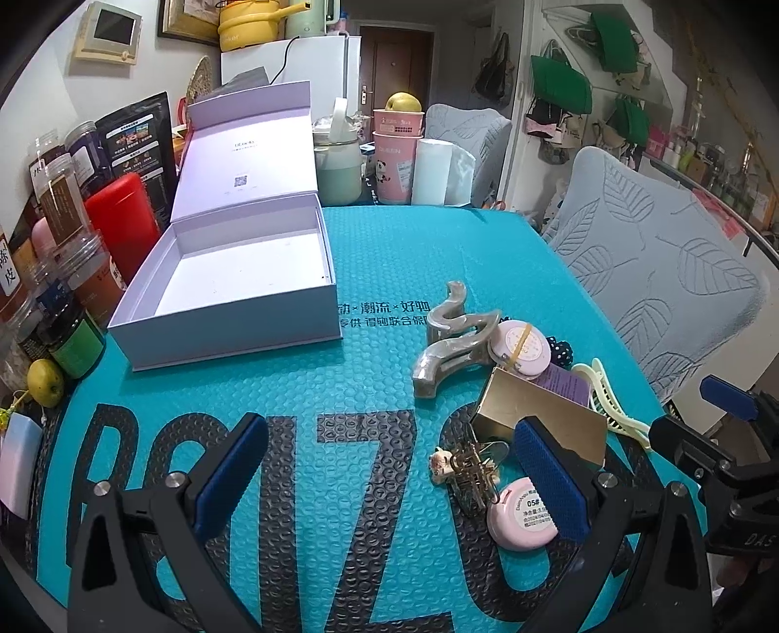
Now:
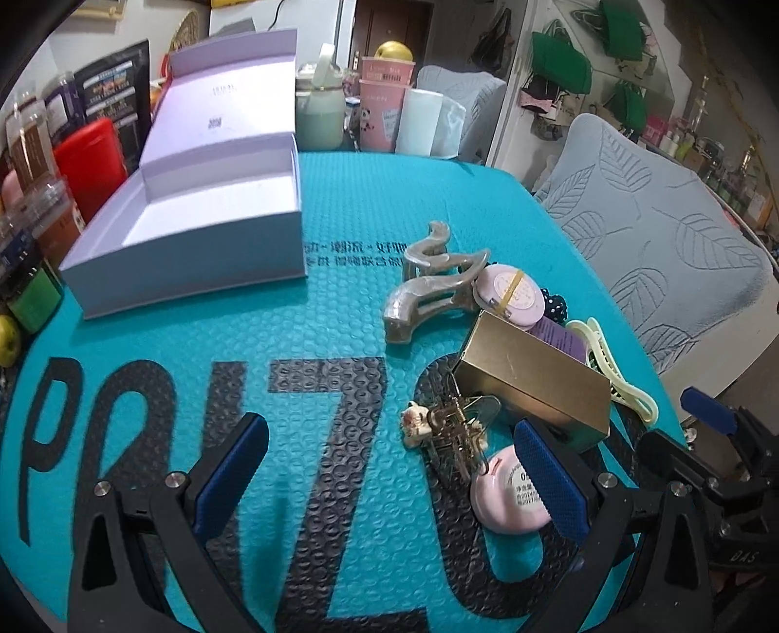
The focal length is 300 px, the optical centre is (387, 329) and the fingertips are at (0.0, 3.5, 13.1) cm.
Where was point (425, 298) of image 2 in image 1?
[447, 358]
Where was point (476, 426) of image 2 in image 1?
[489, 465]
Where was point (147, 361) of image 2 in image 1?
[203, 414]
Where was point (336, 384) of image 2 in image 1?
[374, 434]
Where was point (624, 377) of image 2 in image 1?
[624, 411]
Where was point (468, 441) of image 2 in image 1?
[483, 477]
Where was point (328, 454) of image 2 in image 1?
[370, 491]
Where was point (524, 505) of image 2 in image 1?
[531, 526]
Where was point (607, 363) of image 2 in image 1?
[608, 401]
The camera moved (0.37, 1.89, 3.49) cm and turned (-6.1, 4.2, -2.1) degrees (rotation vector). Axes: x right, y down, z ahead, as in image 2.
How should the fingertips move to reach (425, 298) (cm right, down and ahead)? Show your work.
Match in image 1: (447, 358)
Lens distortion: small
With the camera's turn undone = (447, 358) rotated by (6.1, -4.2, 2.1) degrees = (424, 328)
Parallax in y = 328 - 298 = 30 px
Pixels from centre = 328 - 329 = -1 px
Depth = (focal length * move down - pixels from centre * move ahead) / parallax = (300 * 1.89 - (-1) * 3.49) / 30 = (567 - (-3.49)) / 30 = 570.49 / 30 = 19.0 cm
Right of the camera = (x - centre x) * depth / focal length = (425 - 387) * 19.0 / 300 = 2.4 cm
Down from the camera = (y - centre y) * depth / focal length = (298 - 329) * 19.0 / 300 = -2.0 cm
From the fingertips = (right, down, depth) - fingertips = (2.4, -2.0, 19.0) - (0.0, 3.5, 13.1) = (2.4, -5.5, 5.9) cm
Is that point where the fingertips would close? no
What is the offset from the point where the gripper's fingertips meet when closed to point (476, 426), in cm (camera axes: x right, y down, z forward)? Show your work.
Match in image 1: (489, 465)
Lens distortion: too large to triangulate
Depth ≈ 13.2 cm
Right of the camera ≈ 4.2 cm
Down from the camera ≈ 4.6 cm
From the fingertips = (right, down, depth) - fingertips = (4.2, 4.6, 13.2) - (0.0, 3.5, 13.1) = (4.2, 1.1, 0.1) cm
Is that point where the fingertips would close? maybe
